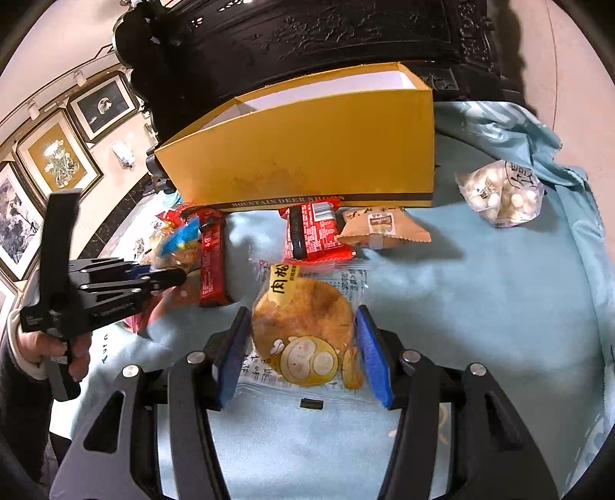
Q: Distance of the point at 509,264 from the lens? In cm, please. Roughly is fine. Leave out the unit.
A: 14
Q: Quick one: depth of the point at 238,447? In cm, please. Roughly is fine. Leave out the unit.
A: 12
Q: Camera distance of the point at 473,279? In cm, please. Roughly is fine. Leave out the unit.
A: 15
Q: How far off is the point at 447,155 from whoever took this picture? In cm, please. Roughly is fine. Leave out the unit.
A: 26
